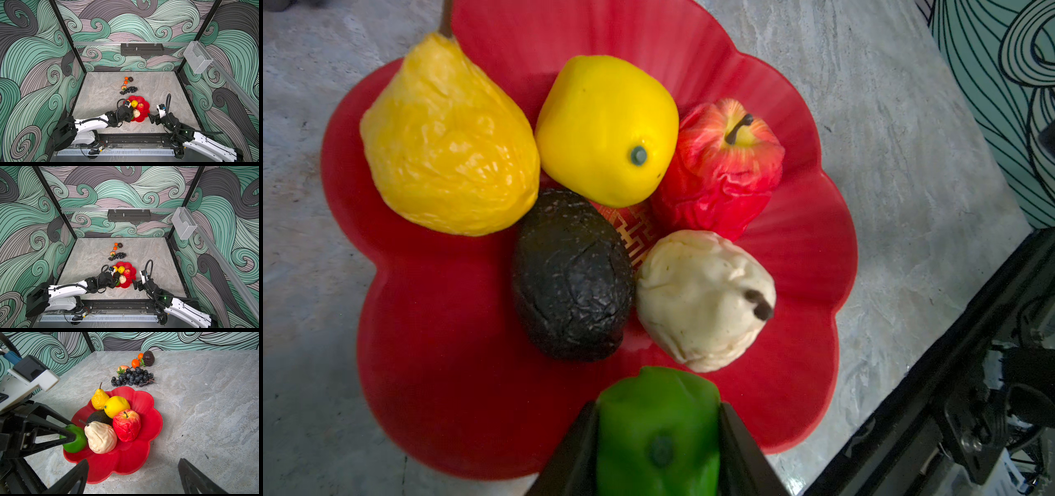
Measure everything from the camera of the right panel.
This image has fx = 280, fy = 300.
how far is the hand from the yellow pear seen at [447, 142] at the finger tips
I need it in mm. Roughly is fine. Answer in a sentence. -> Distance from the claw tips to the yellow pear seen at [447, 142] is estimated at 106mm.
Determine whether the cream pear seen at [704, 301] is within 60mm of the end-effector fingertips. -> Yes
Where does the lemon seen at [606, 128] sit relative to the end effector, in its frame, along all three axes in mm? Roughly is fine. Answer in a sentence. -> Your fingertips get to the lemon seen at [606, 128] if you move the hand 17mm left, 80mm up and 56mm forward.
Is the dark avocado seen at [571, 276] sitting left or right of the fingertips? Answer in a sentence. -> The side of the gripper that the dark avocado seen at [571, 276] is on is the left.
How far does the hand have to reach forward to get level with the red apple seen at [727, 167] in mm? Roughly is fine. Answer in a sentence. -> Counting only the direction the gripper points, the red apple seen at [727, 167] is ahead of the jaw tips by 71mm.
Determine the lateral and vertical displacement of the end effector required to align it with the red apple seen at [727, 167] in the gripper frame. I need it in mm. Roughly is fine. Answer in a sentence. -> Along its own axes, the gripper should go toward the red apple seen at [727, 167] by 36mm right and 64mm up.
